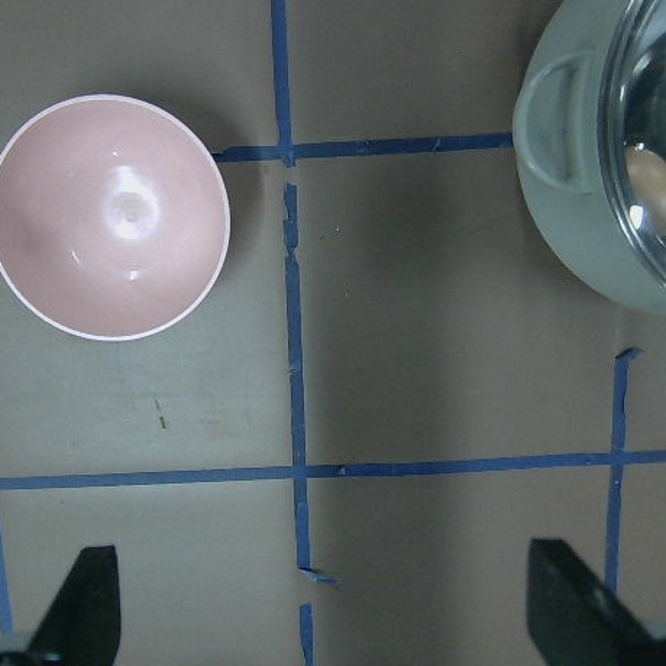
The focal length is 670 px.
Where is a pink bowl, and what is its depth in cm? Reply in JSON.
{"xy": [109, 210], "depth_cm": 46.6}
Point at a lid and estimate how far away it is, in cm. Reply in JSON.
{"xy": [662, 138], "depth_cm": 41.5}
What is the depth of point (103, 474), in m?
0.510
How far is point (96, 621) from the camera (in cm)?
12.9
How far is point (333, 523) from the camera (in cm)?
51.5
